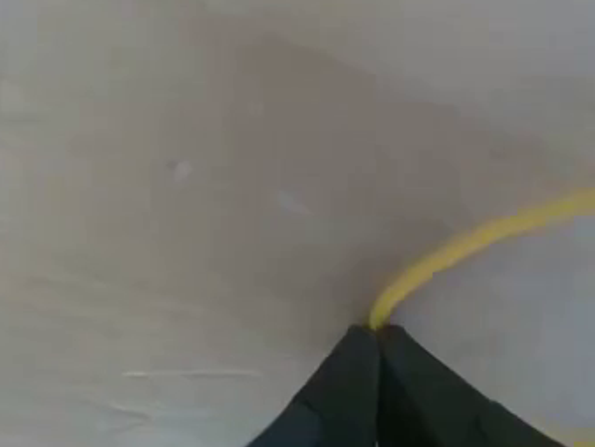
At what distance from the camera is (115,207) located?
0.092m

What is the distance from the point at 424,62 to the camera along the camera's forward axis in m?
0.087

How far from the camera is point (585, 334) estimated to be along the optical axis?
4.09 inches

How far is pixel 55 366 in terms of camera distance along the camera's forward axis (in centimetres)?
10.1

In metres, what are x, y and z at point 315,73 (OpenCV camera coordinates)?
(0.003, -0.022, 0.087)

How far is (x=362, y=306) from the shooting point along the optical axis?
100 mm

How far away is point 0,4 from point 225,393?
0.071m

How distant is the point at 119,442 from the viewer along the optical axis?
107mm

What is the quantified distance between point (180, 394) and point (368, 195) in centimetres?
5.0

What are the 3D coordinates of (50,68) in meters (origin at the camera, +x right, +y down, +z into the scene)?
(-0.036, -0.022, 0.085)

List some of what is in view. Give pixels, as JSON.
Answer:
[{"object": "yellow band", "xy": [585, 200]}]

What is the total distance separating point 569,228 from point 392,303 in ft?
0.107

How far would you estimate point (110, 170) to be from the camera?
0.090 meters

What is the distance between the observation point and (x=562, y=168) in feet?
0.305
